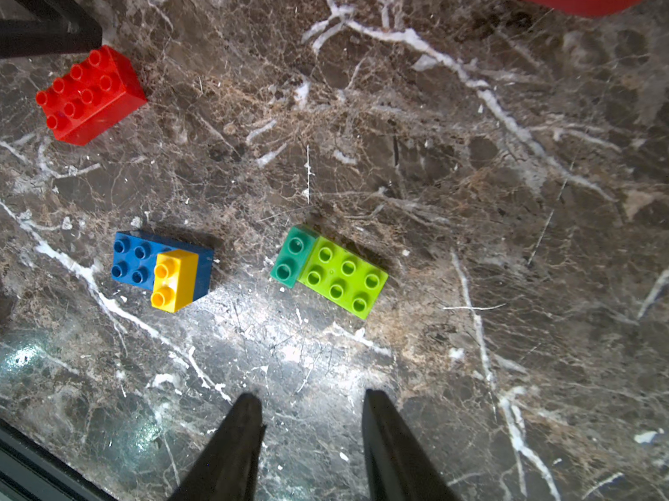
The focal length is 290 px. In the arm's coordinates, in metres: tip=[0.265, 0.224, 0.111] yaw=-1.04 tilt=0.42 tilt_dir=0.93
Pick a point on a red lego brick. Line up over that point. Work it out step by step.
Red lego brick: at (91, 95)
Going straight down, the gripper lands at: (339, 310)
Error right in the picture ≈ -0.160 m
Error up in the picture ≈ 0.131 m
Picture right, in the arm's axes = (cos(yaw), sin(yaw)) = (cos(-1.04), sin(-1.04)) = (0.506, -0.862)
Picture up, in the arm's axes = (-sin(yaw), cos(yaw)) = (0.862, 0.506)
Move = error right × picture right + error up × picture up = -0.160 × (0.506, -0.862) + 0.131 × (0.862, 0.506) = (0.032, 0.204) m
New position = tip + move = (0.265, 0.224) + (0.032, 0.204) = (0.297, 0.428) m
Distance to move = √(0.032² + 0.204²) = 0.206 m
Lined up before the move (within 0.02 m)? 0.206 ≥ 0.02, so no
